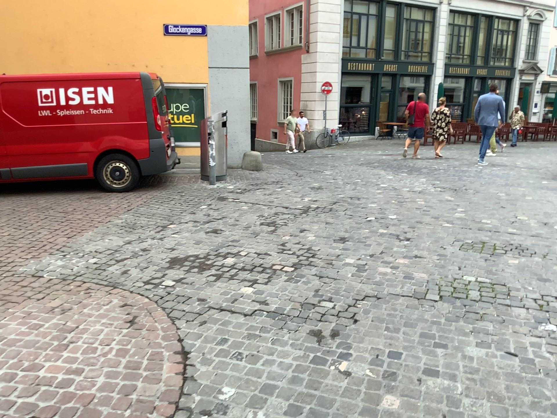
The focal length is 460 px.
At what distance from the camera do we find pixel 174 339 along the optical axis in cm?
287

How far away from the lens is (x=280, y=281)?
3799 mm

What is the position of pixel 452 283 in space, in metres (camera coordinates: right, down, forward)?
(1.43, 0.59, 3.68)

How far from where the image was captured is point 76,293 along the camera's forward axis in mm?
3543

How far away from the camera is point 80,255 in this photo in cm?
447

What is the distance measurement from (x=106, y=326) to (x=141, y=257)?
1435 mm

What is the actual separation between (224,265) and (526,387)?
8.37 feet

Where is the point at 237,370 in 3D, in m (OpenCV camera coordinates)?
(-0.20, 0.89, 2.54)

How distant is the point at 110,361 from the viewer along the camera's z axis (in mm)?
2621

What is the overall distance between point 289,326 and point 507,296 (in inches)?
66.0

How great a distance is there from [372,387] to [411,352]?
43 cm

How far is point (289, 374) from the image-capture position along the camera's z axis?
2.49m

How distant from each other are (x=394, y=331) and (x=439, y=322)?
34cm

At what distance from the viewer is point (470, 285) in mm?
3633

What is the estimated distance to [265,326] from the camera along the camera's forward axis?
3.02 m

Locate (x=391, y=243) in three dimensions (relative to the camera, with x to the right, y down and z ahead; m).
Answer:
(1.19, 0.35, 4.67)

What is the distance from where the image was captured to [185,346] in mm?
2793

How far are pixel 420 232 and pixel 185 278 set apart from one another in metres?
2.60
